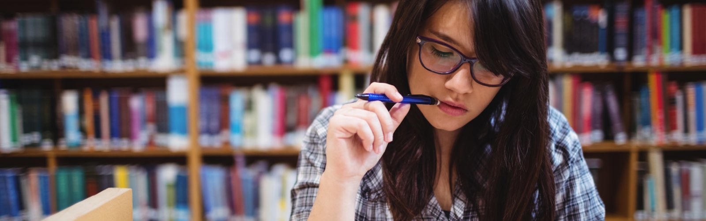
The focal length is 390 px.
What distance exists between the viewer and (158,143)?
189cm

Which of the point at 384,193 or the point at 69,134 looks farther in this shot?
the point at 69,134

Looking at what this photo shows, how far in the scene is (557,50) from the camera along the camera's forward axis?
1753 mm

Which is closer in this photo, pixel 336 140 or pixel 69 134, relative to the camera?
pixel 336 140

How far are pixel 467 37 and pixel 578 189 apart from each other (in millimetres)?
453

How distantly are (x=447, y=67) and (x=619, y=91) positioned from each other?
177cm

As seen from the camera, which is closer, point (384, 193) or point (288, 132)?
point (384, 193)

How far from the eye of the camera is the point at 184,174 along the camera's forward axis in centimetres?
189

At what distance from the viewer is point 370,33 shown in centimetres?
178

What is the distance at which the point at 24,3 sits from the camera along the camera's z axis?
2.10 meters

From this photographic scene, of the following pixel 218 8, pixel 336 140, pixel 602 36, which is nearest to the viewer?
pixel 336 140

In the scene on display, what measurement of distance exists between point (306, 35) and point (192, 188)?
3.02 feet

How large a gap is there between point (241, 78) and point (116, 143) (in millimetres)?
676

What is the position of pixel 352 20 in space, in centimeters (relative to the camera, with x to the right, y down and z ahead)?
(0, -41, 177)

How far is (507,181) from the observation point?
2.73 ft

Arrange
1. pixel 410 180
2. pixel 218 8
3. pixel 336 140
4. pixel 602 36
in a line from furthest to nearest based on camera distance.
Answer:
pixel 218 8 → pixel 602 36 → pixel 410 180 → pixel 336 140

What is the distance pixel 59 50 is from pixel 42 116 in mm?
338

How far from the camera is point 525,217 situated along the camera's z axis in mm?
828

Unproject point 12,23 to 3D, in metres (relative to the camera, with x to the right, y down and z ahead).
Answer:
(-1.59, -0.41, 1.83)

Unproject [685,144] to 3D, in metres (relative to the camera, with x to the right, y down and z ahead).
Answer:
(1.49, 0.15, 1.75)

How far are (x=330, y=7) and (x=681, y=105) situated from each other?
1.64 m

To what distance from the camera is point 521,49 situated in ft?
2.24

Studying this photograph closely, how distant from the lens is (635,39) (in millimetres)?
1716
